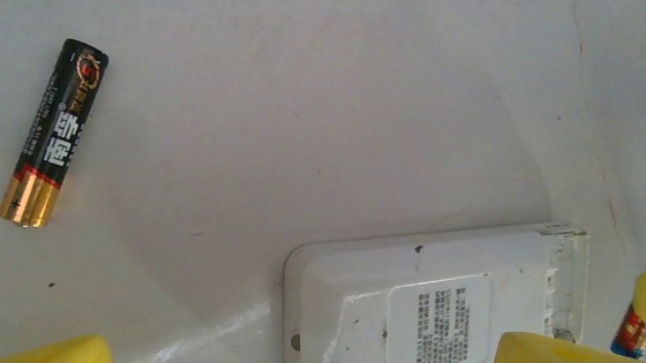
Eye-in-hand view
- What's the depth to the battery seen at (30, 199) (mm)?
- 100 mm or so.
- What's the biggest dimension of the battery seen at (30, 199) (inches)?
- I'd guess 1.7 in.
